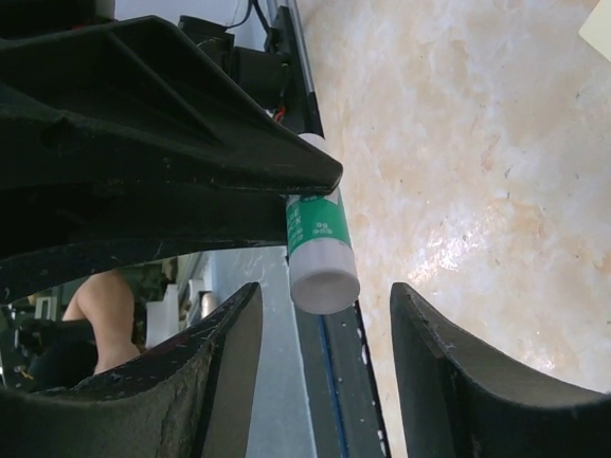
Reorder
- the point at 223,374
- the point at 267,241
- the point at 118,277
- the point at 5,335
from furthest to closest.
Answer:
1. the point at 118,277
2. the point at 5,335
3. the point at 267,241
4. the point at 223,374

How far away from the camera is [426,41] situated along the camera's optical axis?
0.30m

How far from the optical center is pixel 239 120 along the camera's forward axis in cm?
15.0

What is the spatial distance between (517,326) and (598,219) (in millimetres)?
67

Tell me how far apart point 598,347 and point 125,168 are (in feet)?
0.62

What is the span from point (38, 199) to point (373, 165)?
0.849ft

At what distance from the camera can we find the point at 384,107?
342 mm

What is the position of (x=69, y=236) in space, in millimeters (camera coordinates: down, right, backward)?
(2, -65, -131)

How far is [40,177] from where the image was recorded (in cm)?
10.9

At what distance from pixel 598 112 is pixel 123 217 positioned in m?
0.19

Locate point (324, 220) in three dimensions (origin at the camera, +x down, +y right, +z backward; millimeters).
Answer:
(-2, 6, -136)

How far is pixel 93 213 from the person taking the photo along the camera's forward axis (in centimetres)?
13.9

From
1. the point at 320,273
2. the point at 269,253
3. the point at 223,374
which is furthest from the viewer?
the point at 269,253

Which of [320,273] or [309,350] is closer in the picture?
[320,273]

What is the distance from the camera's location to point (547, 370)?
203 mm

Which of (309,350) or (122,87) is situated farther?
(309,350)

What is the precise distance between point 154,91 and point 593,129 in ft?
0.57

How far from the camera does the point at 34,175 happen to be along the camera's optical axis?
0.354 ft

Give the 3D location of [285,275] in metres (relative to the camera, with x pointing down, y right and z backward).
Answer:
(0.052, -0.021, -0.517)

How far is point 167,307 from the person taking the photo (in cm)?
112.3

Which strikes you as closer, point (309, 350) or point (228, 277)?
point (309, 350)

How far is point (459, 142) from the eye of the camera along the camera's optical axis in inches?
10.42

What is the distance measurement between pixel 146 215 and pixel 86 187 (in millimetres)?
21
